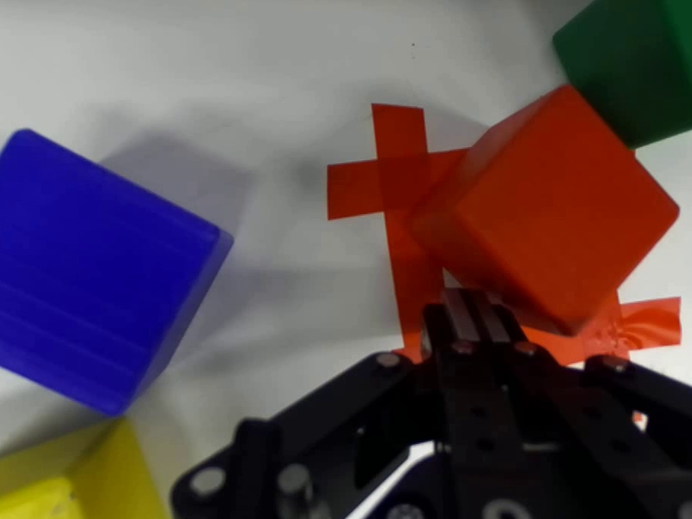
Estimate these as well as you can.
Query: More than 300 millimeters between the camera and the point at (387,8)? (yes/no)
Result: no
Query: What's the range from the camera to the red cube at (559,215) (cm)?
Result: 13.0
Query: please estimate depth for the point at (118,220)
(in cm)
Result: 11.9
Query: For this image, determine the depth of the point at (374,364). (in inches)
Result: 4.7
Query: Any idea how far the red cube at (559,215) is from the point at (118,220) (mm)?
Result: 106
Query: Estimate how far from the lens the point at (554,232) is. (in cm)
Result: 13.0
